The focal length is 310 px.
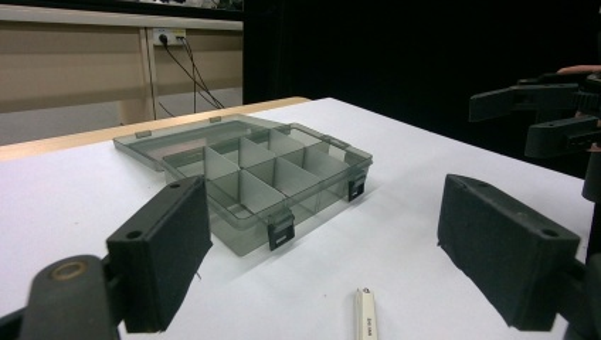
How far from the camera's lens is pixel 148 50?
108.1cm

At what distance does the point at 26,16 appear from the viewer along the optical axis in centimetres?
82.2

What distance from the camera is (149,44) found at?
1.08 metres

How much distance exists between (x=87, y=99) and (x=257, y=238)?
1065 mm

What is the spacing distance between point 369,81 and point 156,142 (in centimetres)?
79.0

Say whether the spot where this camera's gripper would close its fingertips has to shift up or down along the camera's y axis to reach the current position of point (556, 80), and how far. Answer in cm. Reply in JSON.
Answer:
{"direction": "up", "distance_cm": 9.0}

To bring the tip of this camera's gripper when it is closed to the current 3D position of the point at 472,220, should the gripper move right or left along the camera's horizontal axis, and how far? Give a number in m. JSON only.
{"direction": "right", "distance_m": 0.032}

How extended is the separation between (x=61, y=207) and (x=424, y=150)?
0.49 meters

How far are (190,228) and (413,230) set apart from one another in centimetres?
27.5

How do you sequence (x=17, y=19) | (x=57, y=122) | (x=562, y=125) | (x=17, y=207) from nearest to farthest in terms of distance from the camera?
(x=562, y=125) < (x=17, y=207) < (x=17, y=19) < (x=57, y=122)

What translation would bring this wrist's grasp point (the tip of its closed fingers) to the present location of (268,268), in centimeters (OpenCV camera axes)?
(-3.5, 7.2, 13.4)

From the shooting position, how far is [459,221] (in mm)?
79

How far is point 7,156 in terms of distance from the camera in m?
0.38

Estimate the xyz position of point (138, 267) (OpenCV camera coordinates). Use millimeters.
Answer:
(-34, 20, 64)

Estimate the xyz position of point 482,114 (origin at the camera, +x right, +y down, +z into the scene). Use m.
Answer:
(0.171, -0.053, 0.287)

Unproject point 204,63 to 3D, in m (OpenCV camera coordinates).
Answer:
(-0.389, -0.436, 1.245)

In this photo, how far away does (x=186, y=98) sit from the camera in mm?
1256

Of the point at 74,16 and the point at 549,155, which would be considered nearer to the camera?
the point at 549,155

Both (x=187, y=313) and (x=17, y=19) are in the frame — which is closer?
(x=187, y=313)

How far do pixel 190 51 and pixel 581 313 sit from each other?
1.32 meters

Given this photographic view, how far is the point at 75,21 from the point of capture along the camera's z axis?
0.90m

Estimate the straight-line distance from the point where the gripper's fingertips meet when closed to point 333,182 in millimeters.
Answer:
194

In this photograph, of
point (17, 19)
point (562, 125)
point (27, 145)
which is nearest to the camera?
point (562, 125)

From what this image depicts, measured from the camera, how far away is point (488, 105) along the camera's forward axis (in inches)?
11.07

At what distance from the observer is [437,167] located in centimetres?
45.5

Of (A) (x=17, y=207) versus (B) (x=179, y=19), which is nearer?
(A) (x=17, y=207)

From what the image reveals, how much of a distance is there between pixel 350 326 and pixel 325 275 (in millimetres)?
46
